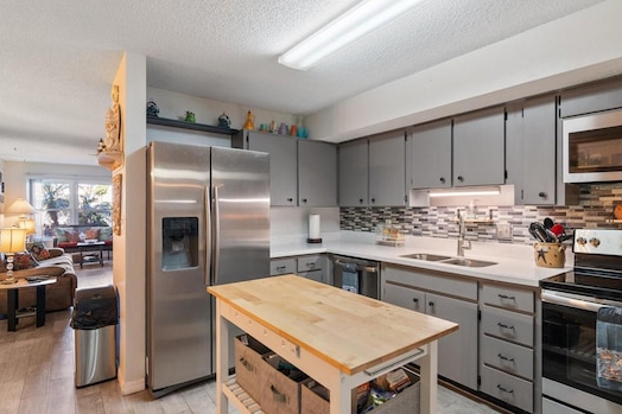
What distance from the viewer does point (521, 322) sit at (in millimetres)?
2177

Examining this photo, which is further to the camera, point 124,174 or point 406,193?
point 406,193

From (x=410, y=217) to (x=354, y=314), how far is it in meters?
2.38

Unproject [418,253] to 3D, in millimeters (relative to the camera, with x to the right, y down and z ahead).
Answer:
(1020, 437, 3316)

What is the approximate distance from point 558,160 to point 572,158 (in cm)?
10

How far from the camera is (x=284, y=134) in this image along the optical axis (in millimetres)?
3842

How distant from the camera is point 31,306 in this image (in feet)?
14.3

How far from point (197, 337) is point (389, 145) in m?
2.45

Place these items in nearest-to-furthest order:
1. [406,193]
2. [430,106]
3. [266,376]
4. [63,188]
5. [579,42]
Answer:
1. [266,376]
2. [579,42]
3. [430,106]
4. [406,193]
5. [63,188]

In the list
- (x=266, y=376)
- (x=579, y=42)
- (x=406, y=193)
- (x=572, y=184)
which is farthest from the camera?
(x=406, y=193)

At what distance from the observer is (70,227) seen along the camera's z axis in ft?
28.4

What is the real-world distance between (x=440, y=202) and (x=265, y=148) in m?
1.82

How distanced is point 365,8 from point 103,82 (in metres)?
2.54

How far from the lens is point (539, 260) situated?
2.44 m

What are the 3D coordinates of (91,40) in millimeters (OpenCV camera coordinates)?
(-1481, -1126, 2323)

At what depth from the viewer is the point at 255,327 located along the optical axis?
1.53m

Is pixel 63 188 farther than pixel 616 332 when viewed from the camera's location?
Yes

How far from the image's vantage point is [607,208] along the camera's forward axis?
231cm

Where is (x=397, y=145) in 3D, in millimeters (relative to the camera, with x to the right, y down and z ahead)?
(848, -611, 3416)

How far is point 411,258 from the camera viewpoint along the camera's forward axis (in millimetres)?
2944

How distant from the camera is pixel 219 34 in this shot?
224cm

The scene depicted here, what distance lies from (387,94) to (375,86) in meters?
0.15

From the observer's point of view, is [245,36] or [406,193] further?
[406,193]
